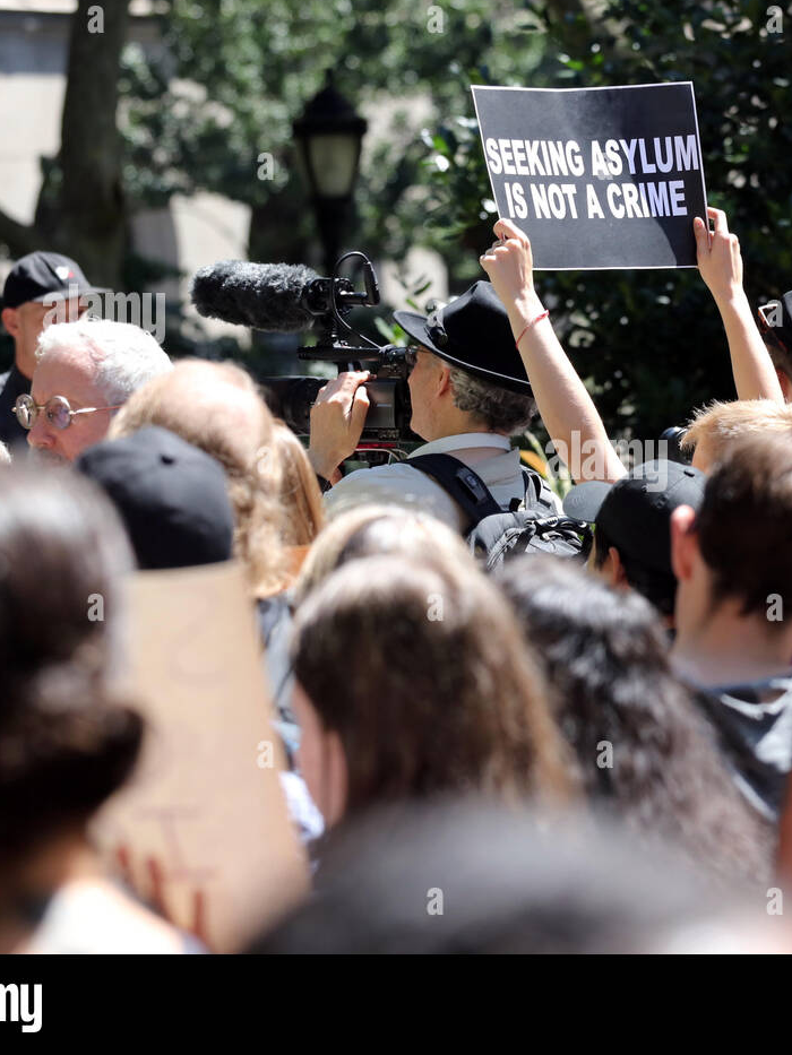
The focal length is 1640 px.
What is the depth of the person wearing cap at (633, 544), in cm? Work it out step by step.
Edge pixels: (672, 462), (672, 627)
Actual size: about 29.2 cm
Size in pixels = 627 - 462 = 165 px
Depth = focal length * actual size / size in pixels = 1640 * 29.2 / 165 = 290.2 cm
